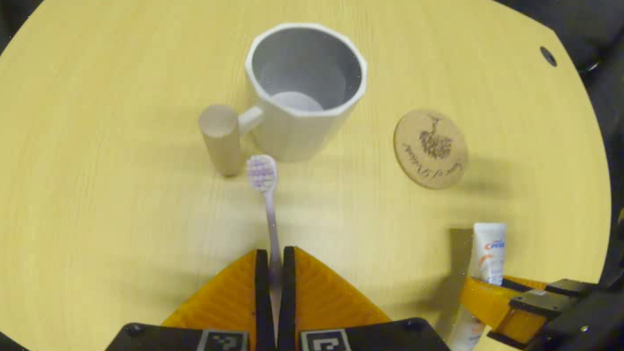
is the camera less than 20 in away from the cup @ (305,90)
Yes
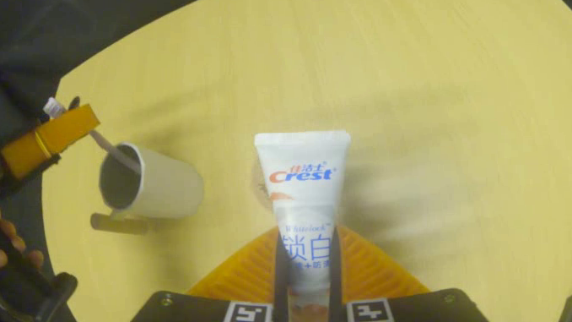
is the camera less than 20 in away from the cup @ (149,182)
Yes
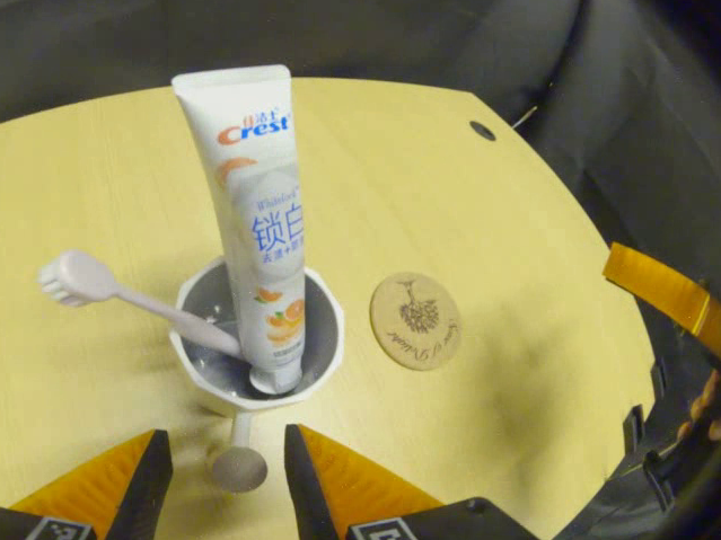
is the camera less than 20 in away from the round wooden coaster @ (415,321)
Yes
